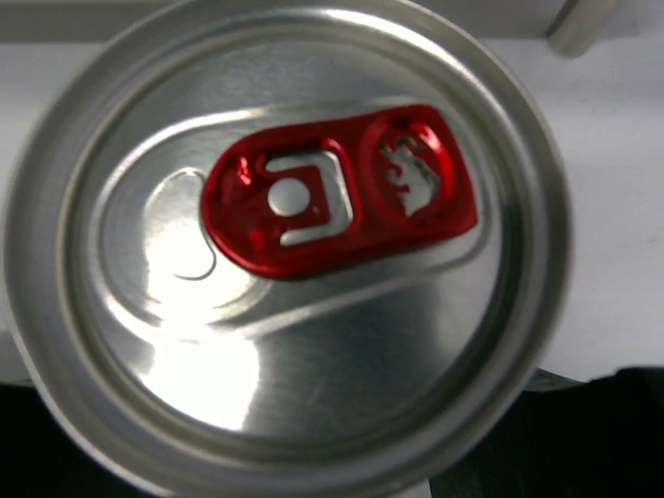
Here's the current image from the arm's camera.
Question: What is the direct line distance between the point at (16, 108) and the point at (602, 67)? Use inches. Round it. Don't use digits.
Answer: thirteen inches

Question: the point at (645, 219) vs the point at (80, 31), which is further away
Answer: the point at (80, 31)

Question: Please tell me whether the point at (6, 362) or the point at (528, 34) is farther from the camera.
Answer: the point at (528, 34)

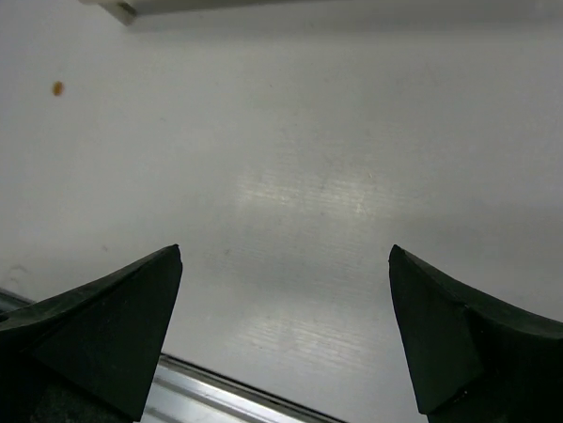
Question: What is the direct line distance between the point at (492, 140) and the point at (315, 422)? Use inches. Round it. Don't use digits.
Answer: ten inches

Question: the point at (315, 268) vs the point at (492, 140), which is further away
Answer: the point at (315, 268)

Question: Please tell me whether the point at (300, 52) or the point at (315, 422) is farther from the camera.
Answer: the point at (300, 52)

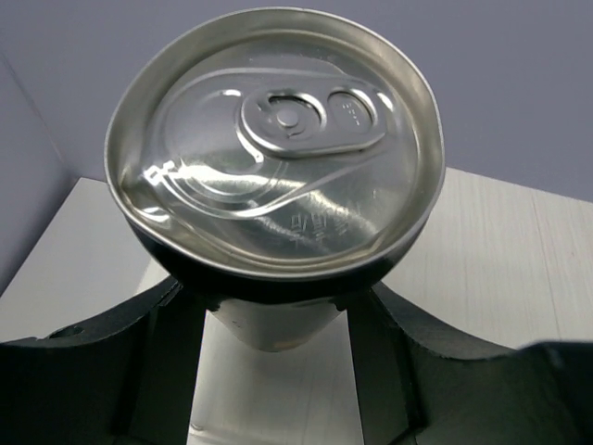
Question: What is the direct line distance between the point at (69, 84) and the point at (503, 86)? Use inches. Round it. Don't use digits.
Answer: twenty-one inches

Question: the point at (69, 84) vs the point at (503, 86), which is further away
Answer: the point at (69, 84)

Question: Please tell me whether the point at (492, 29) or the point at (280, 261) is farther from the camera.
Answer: the point at (492, 29)

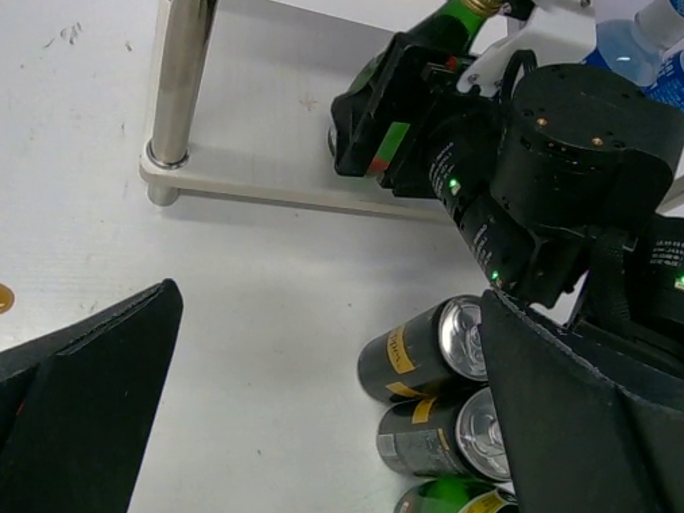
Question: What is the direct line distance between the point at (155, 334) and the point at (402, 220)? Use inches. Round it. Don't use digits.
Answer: sixteen inches

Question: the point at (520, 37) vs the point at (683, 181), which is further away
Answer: the point at (683, 181)

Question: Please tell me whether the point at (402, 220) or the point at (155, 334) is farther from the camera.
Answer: the point at (402, 220)

